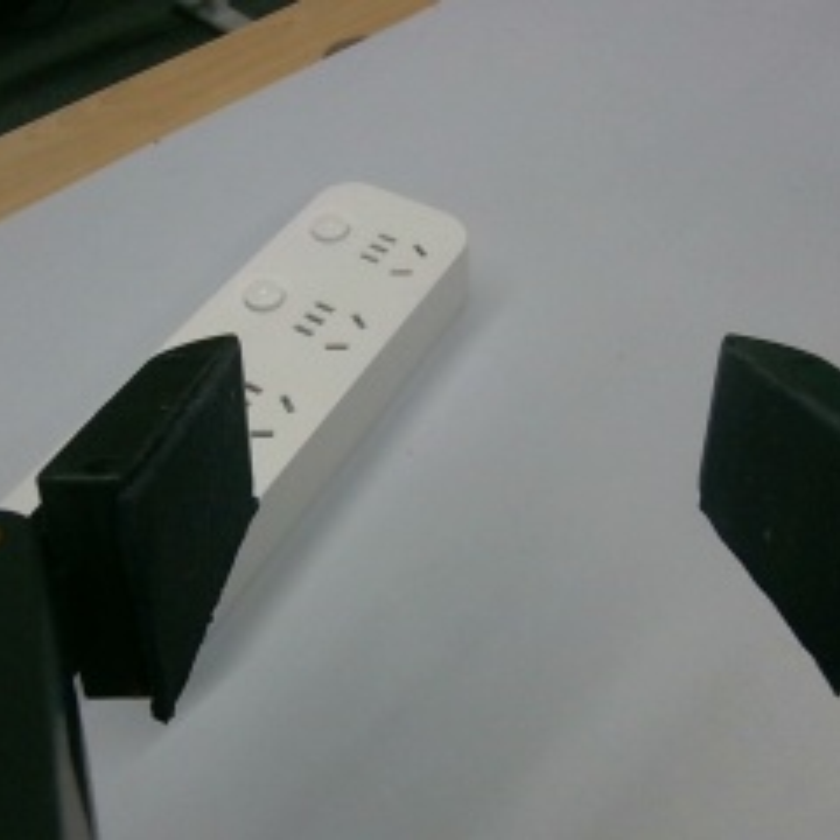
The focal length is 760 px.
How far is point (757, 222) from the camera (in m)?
0.344
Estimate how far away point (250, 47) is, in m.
0.471
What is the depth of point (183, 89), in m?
0.447
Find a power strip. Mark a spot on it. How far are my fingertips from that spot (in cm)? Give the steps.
Where the fingertips would meet: pixel (460, 387), depth ~ 10.8 cm
Power strip: pixel (341, 302), depth ~ 27.7 cm
Ahead = object depth - fingertip depth = 27.7 - 10.8 = 16.9 cm
Right of the fingertips ~ -3.6 cm
Down from the fingertips ~ -3.8 cm
Straight-line distance = sqrt(ahead**2 + right**2 + down**2) = sqrt(16.9**2 + (-3.6)**2 + (-3.8)**2) = 17.7 cm
